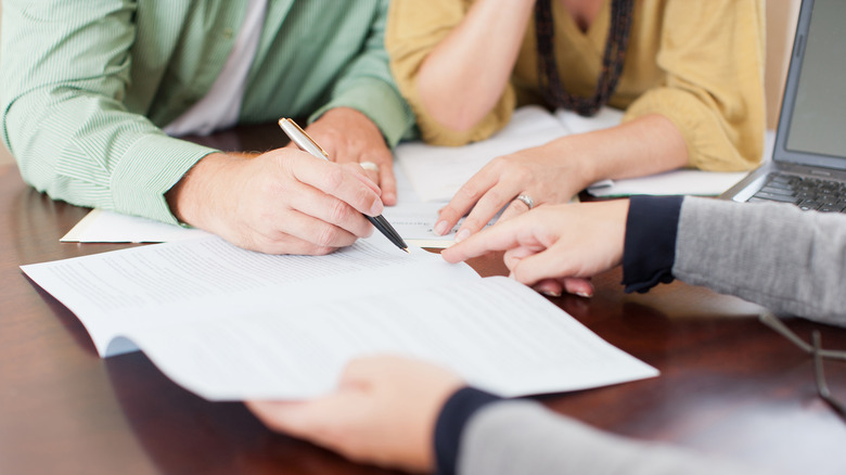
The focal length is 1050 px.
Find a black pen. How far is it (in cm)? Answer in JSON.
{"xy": [322, 154], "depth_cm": 67.6}
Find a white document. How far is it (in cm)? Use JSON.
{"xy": [321, 320], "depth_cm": 51.5}
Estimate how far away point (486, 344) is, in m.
0.513
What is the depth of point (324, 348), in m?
0.493
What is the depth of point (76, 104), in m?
0.762
